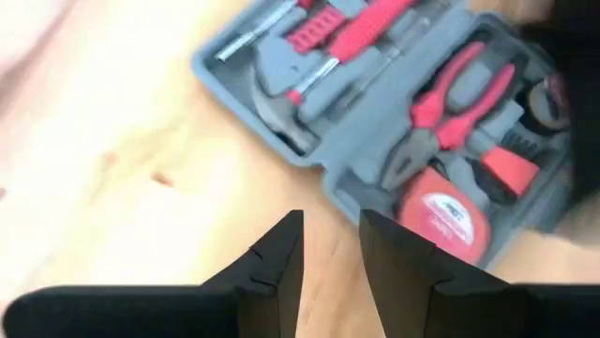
**Up or down, and how much, to bring the fingers in line with the hammer located at <280, 118> in the wrist camera picture?**
You need 1.5cm up.

**Across and up/down, how far is the red-handled driver located at <361, 27> from where the TCP is pointing?**
Shift 3.6cm right and 8.1cm up.

**How deep is the red tape measure located at <441, 216> relative to the fingertips, in the gripper's pointing direction?**
About 9.4cm.

**Project the fingertip-to-hammer located at <280, 118> vector onto the approach axis: how long is it?**
Estimated 13.0cm.

**Give the horizontal offset in the image from the fingertips to the hammer located at <280, 118>.**
From here, 2.7cm left.

**How deep is the red-handled driver located at <361, 27> relative to the fingertips, in the gripper's pointing direction?**
The red-handled driver located at <361, 27>: 16.6cm.

**Identify whether the red tape measure located at <441, 216> is left or right of the gripper in the image.**
It's right for the red tape measure located at <441, 216>.

